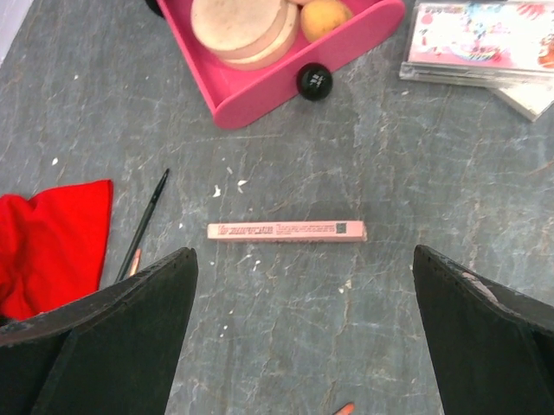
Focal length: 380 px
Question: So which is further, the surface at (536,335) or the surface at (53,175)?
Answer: surface at (53,175)

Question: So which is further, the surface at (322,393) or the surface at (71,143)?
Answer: surface at (71,143)

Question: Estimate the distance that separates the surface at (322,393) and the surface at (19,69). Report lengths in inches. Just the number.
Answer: 19.5

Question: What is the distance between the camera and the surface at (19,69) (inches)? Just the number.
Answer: 18.5

